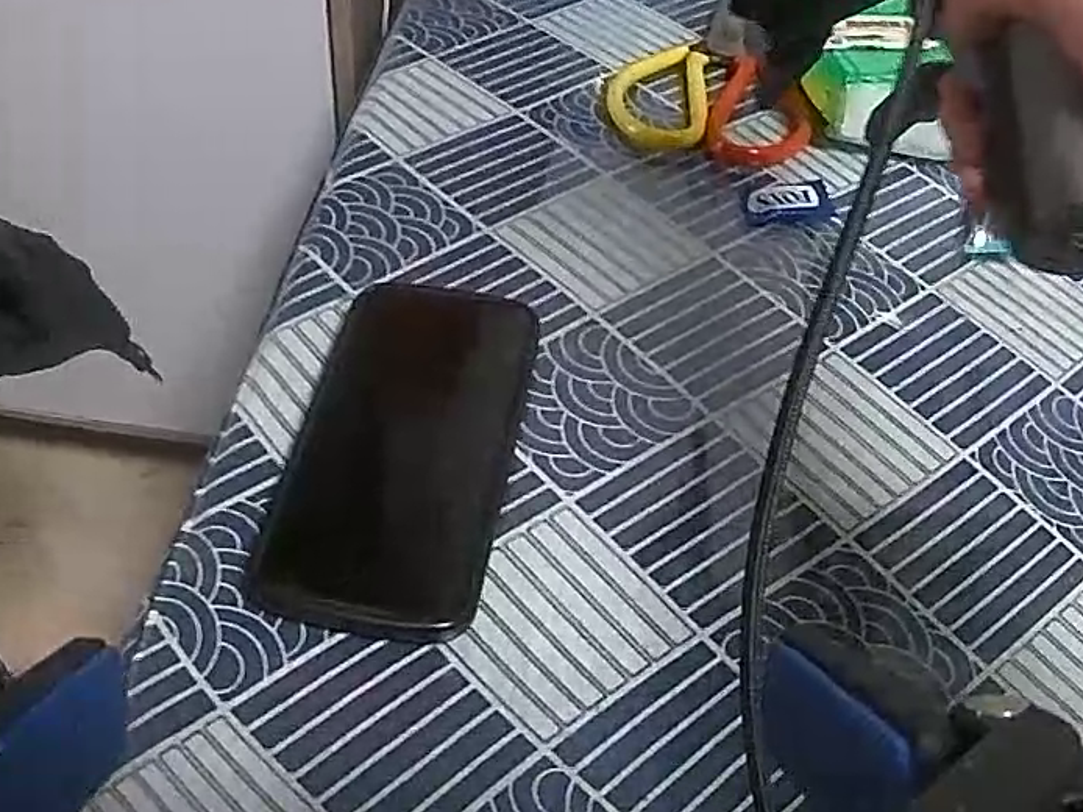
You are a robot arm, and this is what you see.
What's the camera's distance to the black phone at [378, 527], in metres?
Close to 0.421 metres.
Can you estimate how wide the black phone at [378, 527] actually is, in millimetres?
My estimate is 84 millimetres.
